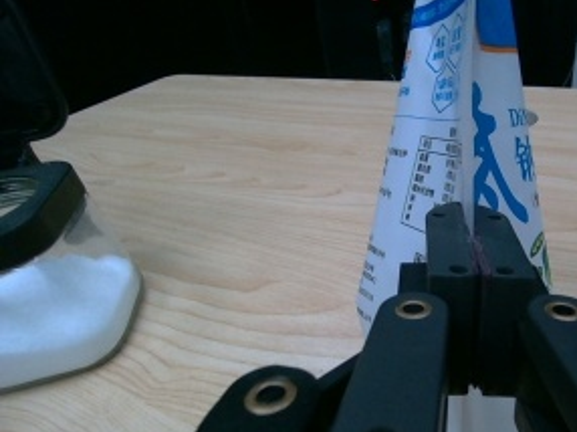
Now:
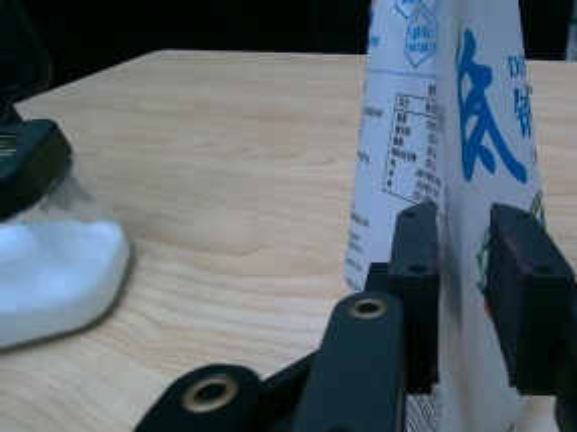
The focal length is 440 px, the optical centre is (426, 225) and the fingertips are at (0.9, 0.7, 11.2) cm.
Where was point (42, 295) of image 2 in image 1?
[53, 335]
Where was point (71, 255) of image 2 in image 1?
[82, 293]
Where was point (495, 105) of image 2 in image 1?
[498, 150]
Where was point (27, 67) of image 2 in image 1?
[45, 111]
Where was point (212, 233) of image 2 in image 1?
[220, 267]
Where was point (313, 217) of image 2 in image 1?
[320, 251]
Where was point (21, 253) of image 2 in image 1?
[34, 292]
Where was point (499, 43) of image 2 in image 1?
[501, 96]
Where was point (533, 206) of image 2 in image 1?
[534, 247]
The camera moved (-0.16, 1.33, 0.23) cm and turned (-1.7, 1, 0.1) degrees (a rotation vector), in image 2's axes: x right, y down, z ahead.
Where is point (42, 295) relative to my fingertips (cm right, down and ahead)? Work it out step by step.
Match in image 1: (53, 335)
Lens distortion: small
With the camera's turn undone = (53, 335) rotated by (1.7, -1, -0.1) degrees = (42, 323)
Parallax in y = 323 - 295 = 28 px
Pixels from centre = 323 - 225 = 98 px
Depth = (focal length * move down - pixels from centre * move ahead) / parallax = (440 * 1.33 - 98 * 0.23) / 28 = (585.2 - 22.54) / 28 = 562.66 / 28 = 20.1 cm
Right of the camera: about -17.8 cm
Down from the camera: about 3.2 cm
From the fingertips = (right, down, depth) - fingertips = (-17.8, 3.2, 20.1) - (0.9, 0.7, 11.2) = (-18.7, 2.5, 8.9) cm
Between the fingers? no
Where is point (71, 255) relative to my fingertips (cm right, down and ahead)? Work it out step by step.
Match in image 1: (82, 293)
Lens distortion: small
With the camera's turn undone = (82, 293) rotated by (1.7, -1, -0.1) degrees = (71, 281)
Parallax in y = 281 - 255 = 26 px
Pixels from centre = 281 - 225 = 56 px
Depth = (focal length * move down - pixels from centre * move ahead) / parallax = (440 * 1.33 - 56 * 0.23) / 26 = (585.2 - 12.88) / 26 = 572.32 / 26 = 22.0 cm
Right of the camera: about -18.0 cm
Down from the camera: about 1.5 cm
From the fingertips = (right, down, depth) - fingertips = (-18.0, 1.5, 22.0) - (0.9, 0.7, 11.2) = (-18.9, 0.8, 10.8) cm
Between the fingers? no
